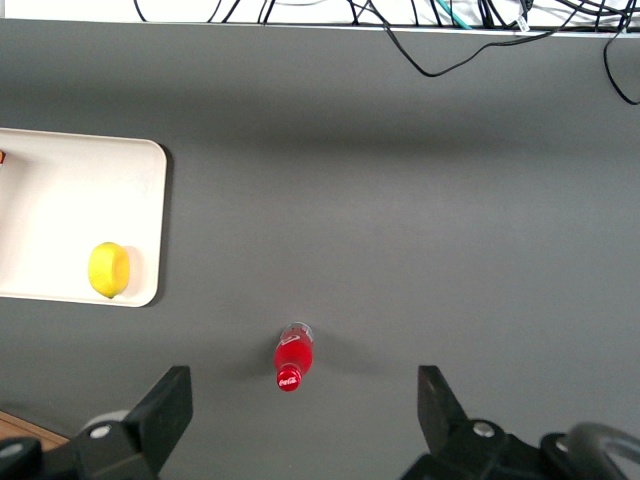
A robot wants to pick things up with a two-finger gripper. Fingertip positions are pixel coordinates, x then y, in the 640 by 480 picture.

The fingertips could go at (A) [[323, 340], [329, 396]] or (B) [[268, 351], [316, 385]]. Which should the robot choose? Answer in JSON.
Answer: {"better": "B", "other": "misses"}

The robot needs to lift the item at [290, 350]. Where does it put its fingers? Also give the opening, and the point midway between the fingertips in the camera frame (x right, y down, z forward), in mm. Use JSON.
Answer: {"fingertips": [[272, 359], [312, 367]], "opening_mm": 51, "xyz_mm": [-41, 154, 482]}

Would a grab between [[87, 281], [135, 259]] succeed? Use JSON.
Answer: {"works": true}

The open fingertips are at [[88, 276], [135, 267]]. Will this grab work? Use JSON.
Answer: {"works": true}

